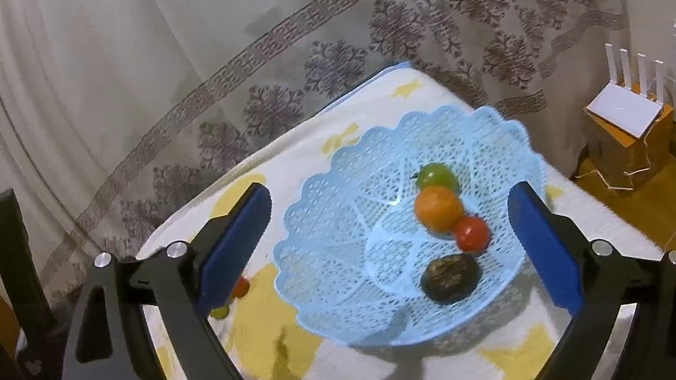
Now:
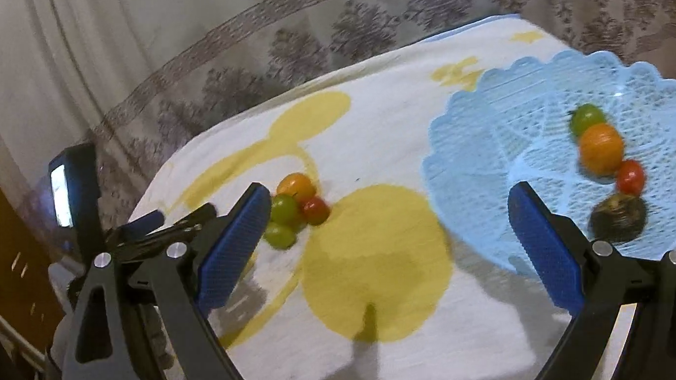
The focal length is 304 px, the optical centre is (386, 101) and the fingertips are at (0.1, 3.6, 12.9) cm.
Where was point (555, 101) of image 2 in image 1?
[409, 162]
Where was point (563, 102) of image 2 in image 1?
[417, 161]
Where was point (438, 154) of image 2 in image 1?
[293, 236]
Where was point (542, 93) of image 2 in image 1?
[396, 157]
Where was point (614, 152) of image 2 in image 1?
[443, 214]
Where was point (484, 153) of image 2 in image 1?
[343, 226]
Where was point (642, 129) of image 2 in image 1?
[494, 176]
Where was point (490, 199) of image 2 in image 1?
[345, 266]
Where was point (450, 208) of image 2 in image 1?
[296, 283]
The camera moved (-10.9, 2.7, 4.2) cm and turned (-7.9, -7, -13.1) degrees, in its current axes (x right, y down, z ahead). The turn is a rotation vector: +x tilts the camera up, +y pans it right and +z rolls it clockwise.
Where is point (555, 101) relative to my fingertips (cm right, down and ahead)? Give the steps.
Same point in image 1: (409, 162)
Lens distortion: too large to triangulate
Estimated depth ≈ 25.3 cm
Right of the camera ≈ 15.8 cm
Down from the camera ≈ 0.0 cm
Offset = (right, down, depth) − fingertips = (15.8, 0.0, 25.3) − (0.1, 3.6, 12.9) = (15.7, -3.6, 12.4) cm
Between the fingers? no
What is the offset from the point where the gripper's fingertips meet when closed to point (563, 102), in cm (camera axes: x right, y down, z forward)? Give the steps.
Same point in image 1: (417, 161)
Lens distortion: too large to triangulate
Estimated depth ≈ 24.9 cm
Right of the camera ≈ 16.5 cm
Down from the camera ≈ 0.0 cm
Offset = (right, down, depth) − fingertips = (16.5, 0.0, 24.9) − (0.1, 3.6, 12.9) = (16.4, -3.6, 12.0) cm
Between the fingers? no
